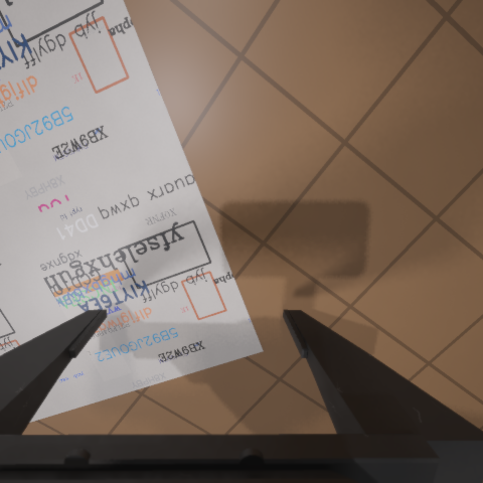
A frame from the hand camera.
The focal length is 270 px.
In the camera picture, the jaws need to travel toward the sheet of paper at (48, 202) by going up.
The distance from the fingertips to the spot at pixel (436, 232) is 12 centimeters.
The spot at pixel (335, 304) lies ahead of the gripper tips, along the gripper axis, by 1 centimeter.
